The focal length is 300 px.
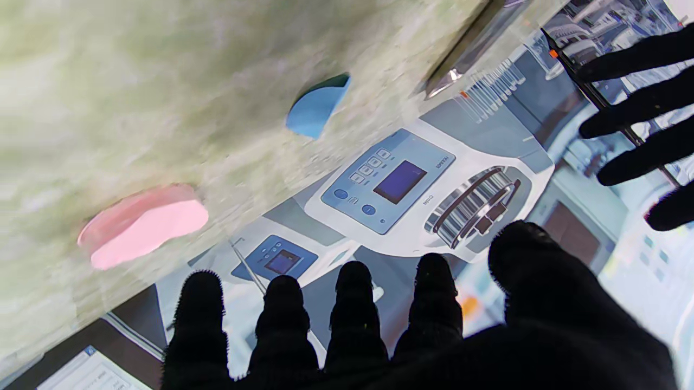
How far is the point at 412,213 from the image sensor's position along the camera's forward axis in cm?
68.8

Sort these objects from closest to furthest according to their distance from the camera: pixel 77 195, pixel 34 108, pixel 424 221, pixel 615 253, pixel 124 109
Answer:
pixel 34 108 → pixel 124 109 → pixel 77 195 → pixel 424 221 → pixel 615 253

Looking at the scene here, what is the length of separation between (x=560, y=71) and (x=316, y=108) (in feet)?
3.825

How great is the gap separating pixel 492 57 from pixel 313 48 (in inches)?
26.52

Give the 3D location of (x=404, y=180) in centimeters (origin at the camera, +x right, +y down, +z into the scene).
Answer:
(14.4, -3.9, 71.8)

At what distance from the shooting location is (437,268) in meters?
0.127

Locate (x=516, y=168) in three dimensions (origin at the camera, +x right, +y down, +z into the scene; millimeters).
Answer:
(501, -82, 865)

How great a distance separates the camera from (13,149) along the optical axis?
0.122 m

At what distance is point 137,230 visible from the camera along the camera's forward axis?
217mm

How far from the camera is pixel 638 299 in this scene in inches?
32.03

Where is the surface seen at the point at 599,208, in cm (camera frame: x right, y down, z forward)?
(79.0, 4.0, 90.9)

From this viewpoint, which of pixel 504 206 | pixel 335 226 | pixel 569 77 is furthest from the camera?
pixel 569 77

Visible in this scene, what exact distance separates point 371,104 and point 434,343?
0.346 meters

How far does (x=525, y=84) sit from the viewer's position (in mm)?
1048

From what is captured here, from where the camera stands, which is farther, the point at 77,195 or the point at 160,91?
the point at 77,195

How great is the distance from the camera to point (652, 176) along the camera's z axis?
3.516 ft

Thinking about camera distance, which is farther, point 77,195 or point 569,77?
point 569,77

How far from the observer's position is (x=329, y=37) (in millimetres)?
205

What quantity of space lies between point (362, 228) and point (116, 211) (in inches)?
18.73

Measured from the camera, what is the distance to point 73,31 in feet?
0.333

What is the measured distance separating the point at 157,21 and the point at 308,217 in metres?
0.505

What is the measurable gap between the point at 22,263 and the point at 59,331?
0.241 metres

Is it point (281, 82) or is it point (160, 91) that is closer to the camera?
point (160, 91)
